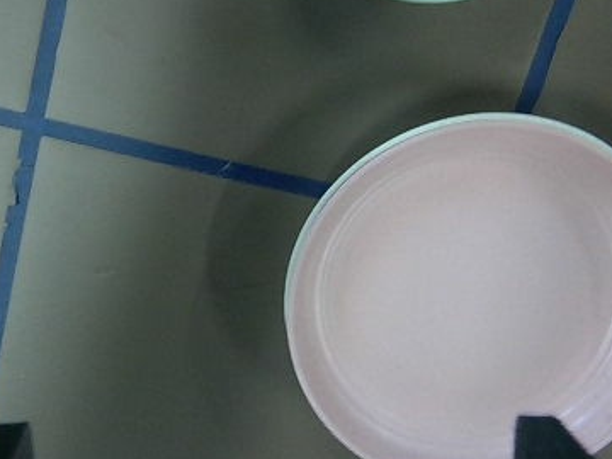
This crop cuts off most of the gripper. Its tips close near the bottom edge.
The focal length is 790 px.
The plate at pixel (483, 277) on the left side of the tool? Answer in JSON.
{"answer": false}
How far must I push the gripper forward so the fingertips line up with the plate at pixel (483, 277) in cm? Answer in JSON.
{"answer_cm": 26.2}
